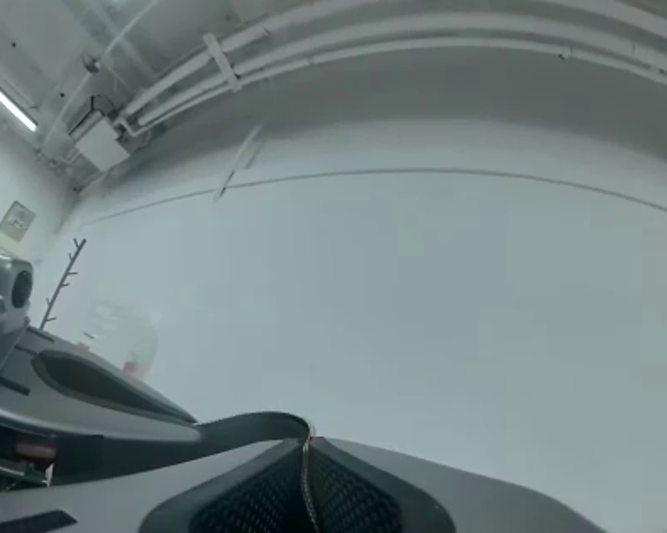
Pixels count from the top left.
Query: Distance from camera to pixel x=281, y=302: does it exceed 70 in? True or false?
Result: False.
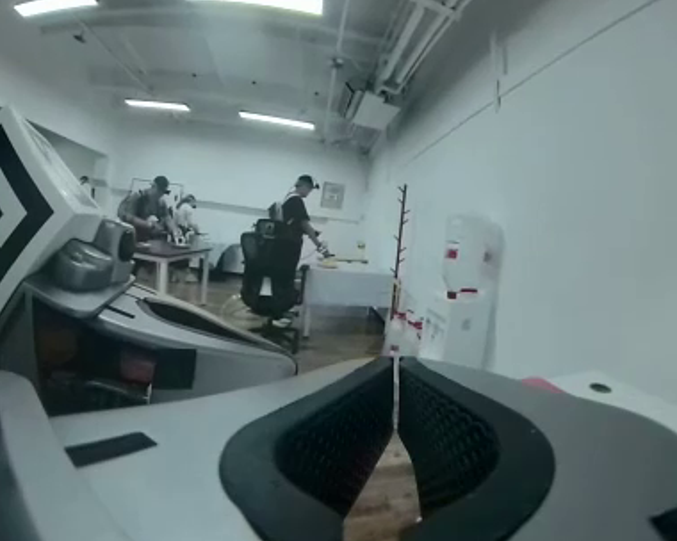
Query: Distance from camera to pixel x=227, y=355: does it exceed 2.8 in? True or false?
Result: True.
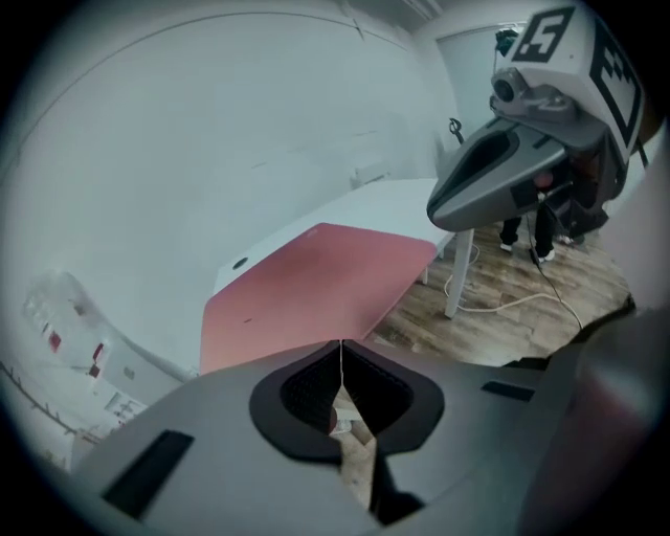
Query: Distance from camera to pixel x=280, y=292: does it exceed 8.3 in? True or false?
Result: True.
